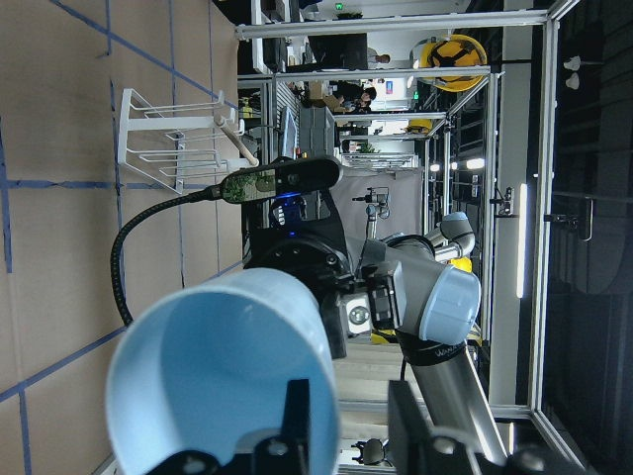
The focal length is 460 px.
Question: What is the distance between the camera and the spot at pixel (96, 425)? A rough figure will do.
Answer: 69 centimeters

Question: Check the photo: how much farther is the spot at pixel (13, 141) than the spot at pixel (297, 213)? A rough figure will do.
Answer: 21 centimeters

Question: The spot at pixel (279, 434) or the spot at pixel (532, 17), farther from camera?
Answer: The spot at pixel (532, 17)

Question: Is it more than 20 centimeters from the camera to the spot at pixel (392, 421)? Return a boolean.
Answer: False

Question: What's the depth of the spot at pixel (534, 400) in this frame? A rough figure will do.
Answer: 135 centimeters

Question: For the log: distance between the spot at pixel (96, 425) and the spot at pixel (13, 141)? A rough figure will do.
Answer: 43 centimeters

